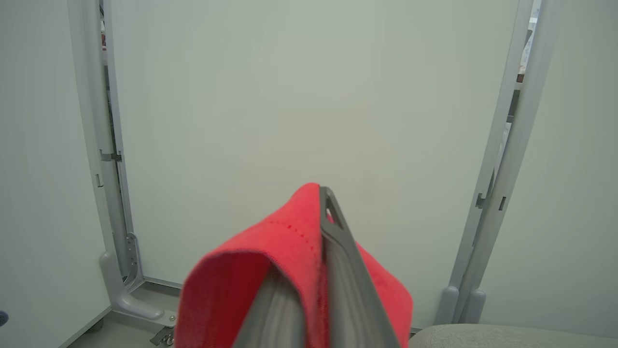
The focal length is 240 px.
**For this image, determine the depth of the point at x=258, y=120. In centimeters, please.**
Estimated at 59.4 centimeters.

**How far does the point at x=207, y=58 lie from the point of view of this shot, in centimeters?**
Estimated at 56.9 centimeters.

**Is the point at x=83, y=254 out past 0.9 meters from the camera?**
No

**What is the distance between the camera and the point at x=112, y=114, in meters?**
About 0.644 meters.

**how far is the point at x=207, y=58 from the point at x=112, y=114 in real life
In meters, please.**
My estimate is 0.335 meters.

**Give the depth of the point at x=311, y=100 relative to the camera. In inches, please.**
22.1 inches or so.

